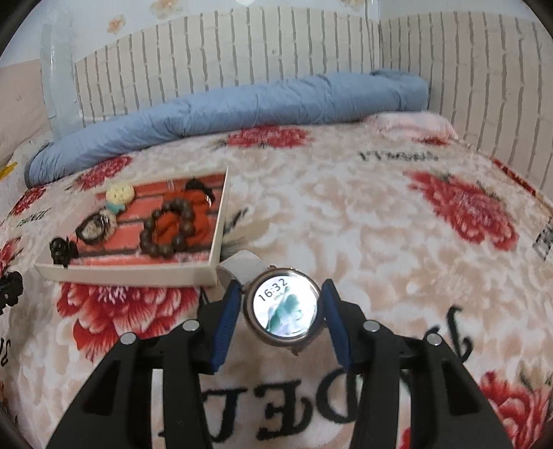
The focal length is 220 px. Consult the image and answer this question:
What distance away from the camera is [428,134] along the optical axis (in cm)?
64.7

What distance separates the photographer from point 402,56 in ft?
2.530

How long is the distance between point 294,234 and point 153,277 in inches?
6.74

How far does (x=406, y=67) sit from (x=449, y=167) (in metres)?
0.767

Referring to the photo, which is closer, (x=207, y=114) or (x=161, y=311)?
(x=161, y=311)

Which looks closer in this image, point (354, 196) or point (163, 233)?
point (163, 233)

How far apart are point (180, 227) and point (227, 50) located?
1084mm

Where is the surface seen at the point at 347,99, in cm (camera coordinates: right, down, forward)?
(26.0, -45.9, 68.4)

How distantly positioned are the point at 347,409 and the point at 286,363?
2.47 inches

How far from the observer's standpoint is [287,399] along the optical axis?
125 millimetres

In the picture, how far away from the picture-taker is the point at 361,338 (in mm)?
69

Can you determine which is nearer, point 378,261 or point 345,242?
point 378,261

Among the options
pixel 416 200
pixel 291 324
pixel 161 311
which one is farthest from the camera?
pixel 416 200

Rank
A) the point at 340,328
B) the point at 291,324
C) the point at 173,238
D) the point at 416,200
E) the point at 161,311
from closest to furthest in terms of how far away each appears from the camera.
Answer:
the point at 340,328, the point at 291,324, the point at 161,311, the point at 173,238, the point at 416,200

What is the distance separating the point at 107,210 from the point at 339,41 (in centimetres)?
132.8

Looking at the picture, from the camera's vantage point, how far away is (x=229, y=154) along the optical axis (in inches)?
19.86

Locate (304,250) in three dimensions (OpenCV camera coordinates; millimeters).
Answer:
(32, 29, 247)

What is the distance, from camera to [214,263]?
0.700 feet

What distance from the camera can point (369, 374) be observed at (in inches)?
1.95

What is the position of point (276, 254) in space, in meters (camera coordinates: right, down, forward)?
(0.000, 0.034, 0.248)

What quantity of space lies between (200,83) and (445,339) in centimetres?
128.6

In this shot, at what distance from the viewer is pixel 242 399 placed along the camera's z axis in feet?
0.412

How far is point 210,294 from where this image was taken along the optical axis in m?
0.213
